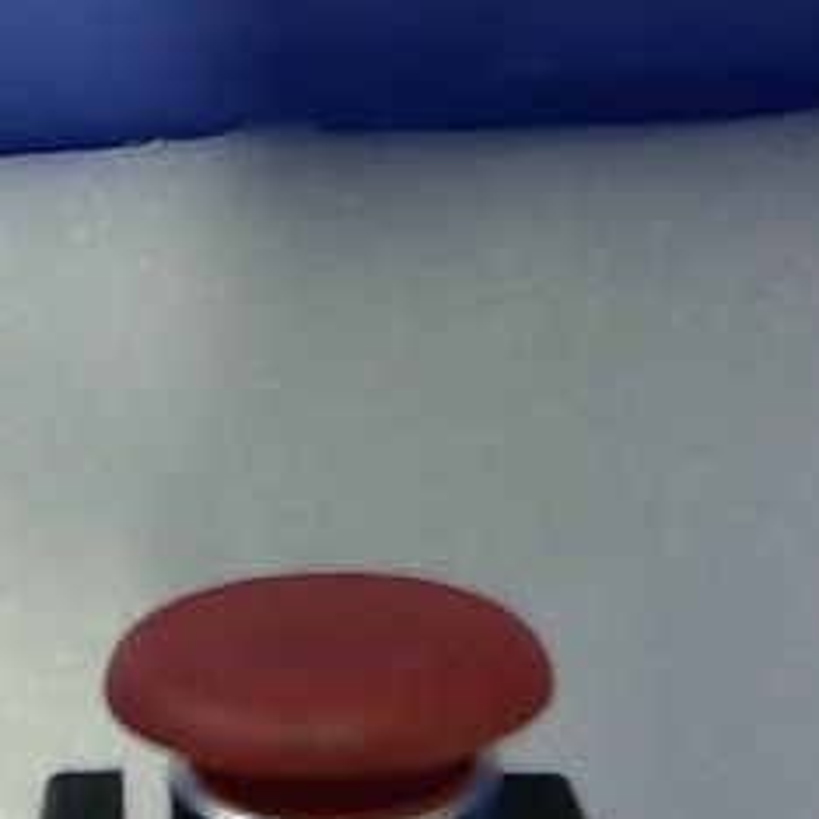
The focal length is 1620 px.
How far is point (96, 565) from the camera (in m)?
0.212
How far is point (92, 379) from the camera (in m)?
0.210
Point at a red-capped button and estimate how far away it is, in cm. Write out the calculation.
Pixel: (341, 698)
Opposite edges: (110, 698), (547, 698)
Size in pixels = 547 - 110 = 437 px
True size: about 4.0 cm
Depth = focal length * true size / size in pixels = 1620 * 4.0 / 437 = 14.8 cm
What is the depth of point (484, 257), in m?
0.207
